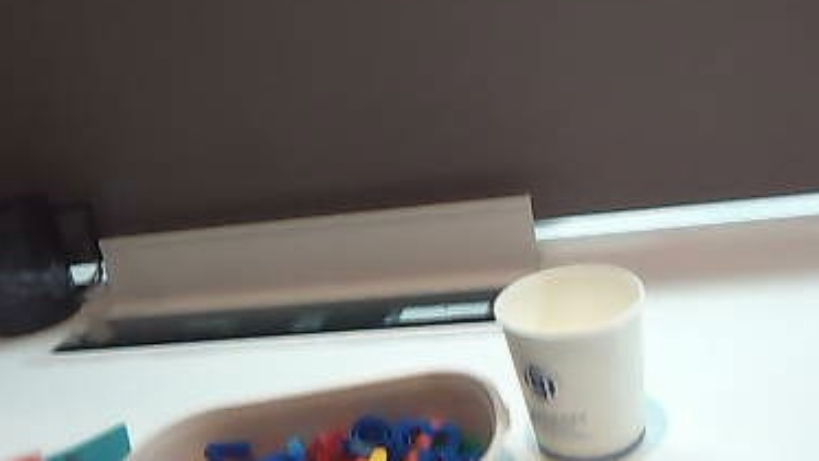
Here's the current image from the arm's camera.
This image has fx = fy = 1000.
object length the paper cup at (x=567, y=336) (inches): 4
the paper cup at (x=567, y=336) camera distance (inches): 18
